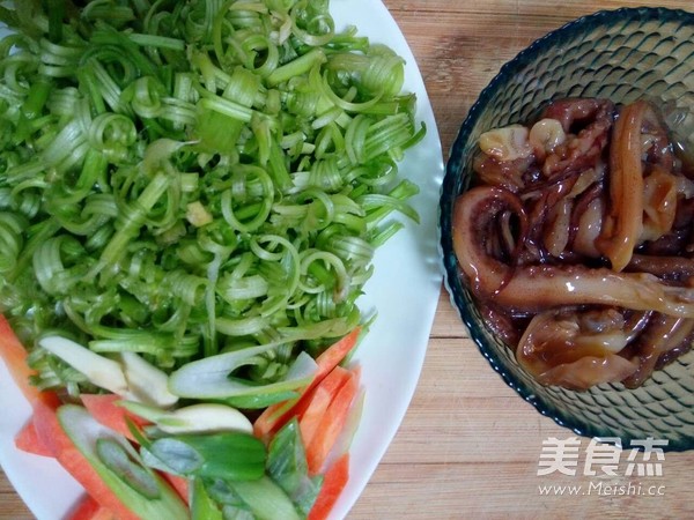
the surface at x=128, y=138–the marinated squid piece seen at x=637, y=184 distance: 148 millimetres
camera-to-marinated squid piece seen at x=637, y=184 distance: 272 millimetres
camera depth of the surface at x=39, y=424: 282 millimetres
